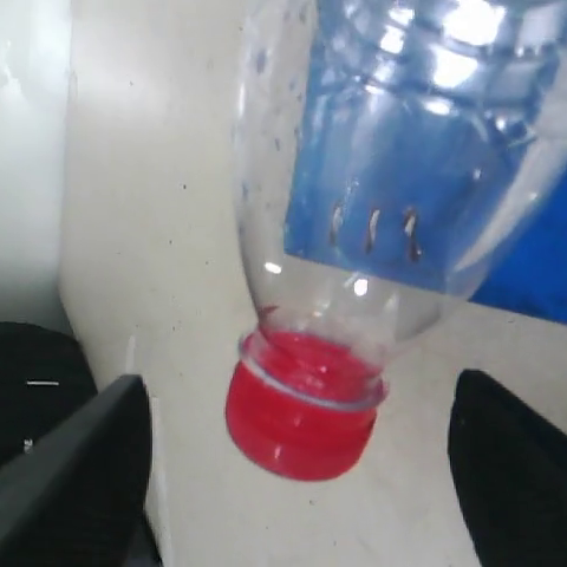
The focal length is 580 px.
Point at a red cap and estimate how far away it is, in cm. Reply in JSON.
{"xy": [293, 431], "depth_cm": 10.9}
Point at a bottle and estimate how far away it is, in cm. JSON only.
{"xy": [406, 130], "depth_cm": 15.3}
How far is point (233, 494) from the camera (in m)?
0.30
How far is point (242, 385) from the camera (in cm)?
11.6
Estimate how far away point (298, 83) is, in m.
0.25
